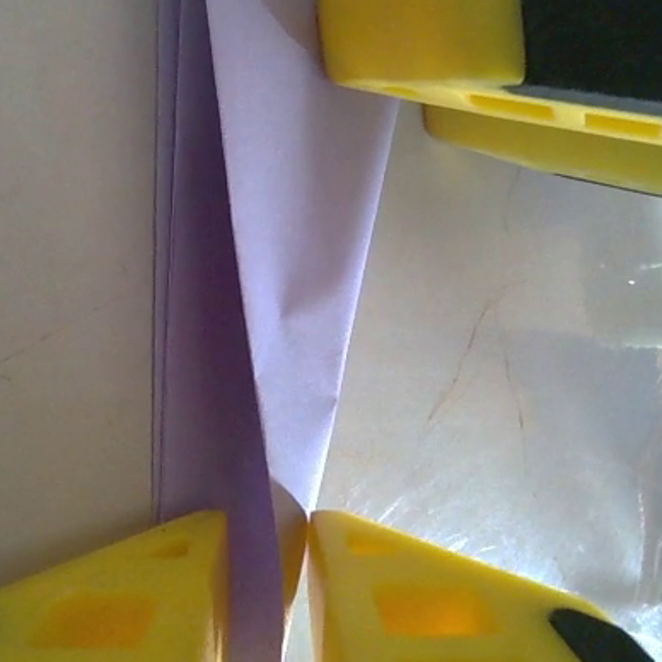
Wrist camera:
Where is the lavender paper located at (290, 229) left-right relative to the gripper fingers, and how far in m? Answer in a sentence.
I'd say 0.004 meters to the right.
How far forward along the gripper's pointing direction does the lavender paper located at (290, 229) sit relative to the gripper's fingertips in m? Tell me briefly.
Still 0.030 meters.
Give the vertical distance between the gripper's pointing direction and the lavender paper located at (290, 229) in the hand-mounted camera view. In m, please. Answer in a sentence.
Go 0.036 meters up.
